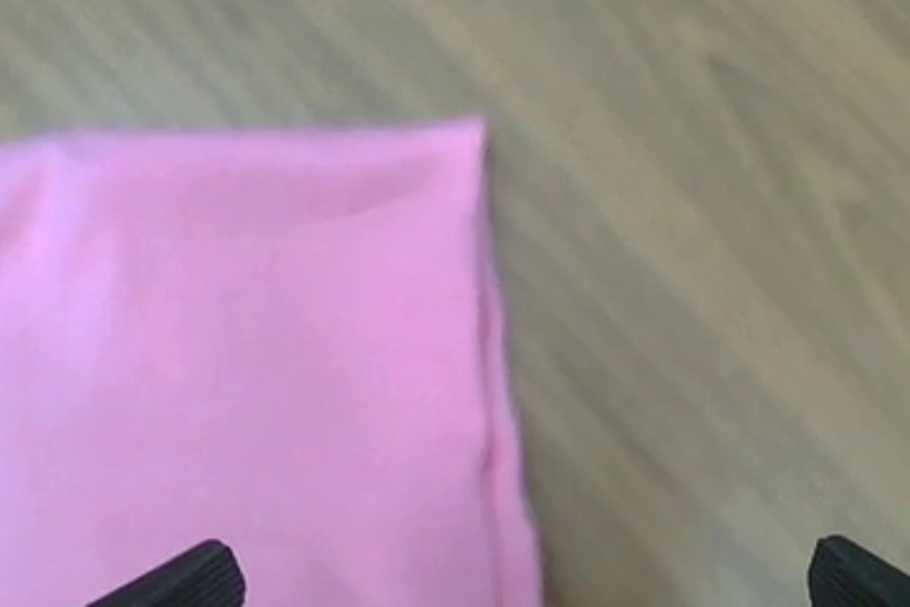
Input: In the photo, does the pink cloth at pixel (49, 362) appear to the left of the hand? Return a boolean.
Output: true
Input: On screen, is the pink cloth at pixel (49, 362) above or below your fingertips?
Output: above
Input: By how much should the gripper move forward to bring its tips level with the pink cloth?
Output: around 64 millimeters
